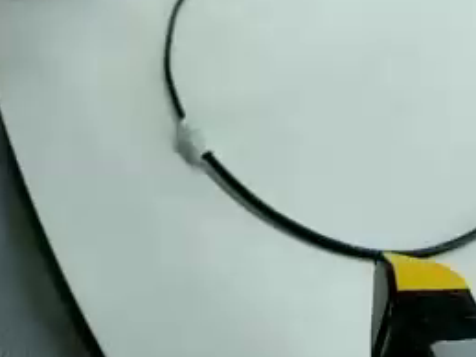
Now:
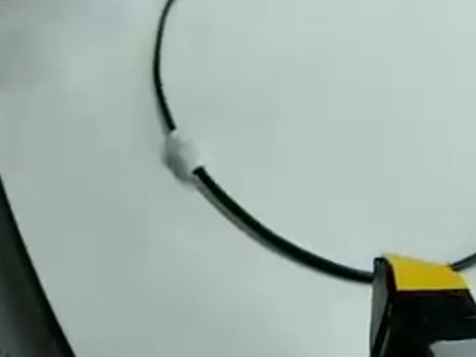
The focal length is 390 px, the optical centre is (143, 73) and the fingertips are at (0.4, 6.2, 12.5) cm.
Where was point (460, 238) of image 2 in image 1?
[454, 223]
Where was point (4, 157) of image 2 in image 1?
[21, 149]
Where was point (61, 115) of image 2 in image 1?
[76, 107]
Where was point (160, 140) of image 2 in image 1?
[171, 128]
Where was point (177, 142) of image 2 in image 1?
[186, 130]
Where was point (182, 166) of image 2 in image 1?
[192, 152]
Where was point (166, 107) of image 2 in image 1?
[176, 98]
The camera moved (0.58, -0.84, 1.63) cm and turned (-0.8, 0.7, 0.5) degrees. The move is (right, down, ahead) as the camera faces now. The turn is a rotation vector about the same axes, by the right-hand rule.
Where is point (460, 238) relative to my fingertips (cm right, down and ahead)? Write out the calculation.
Same point in image 1: (454, 223)
Lens distortion: too large to triangulate
Depth: about 15.6 cm
Right of the camera: about 18.5 cm
Down from the camera: about 9.6 cm
From the fingertips = (right, down, depth) - fingertips = (18.5, 9.6, 15.6) - (0.4, 6.2, 12.5) = (18.1, 3.4, 3.1) cm
Would closing now pinch that exact spot? no
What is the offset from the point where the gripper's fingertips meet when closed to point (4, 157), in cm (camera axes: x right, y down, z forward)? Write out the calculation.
Same point in image 1: (21, 149)
Lens distortion: too large to triangulate
Depth: about 29.6 cm
Right of the camera: about -11.2 cm
Down from the camera: about 6.8 cm
From the fingertips = (right, down, depth) - fingertips = (-11.2, 6.8, 29.6) - (0.4, 6.2, 12.5) = (-11.6, 0.6, 17.1) cm
Would closing now pinch that exact spot? no
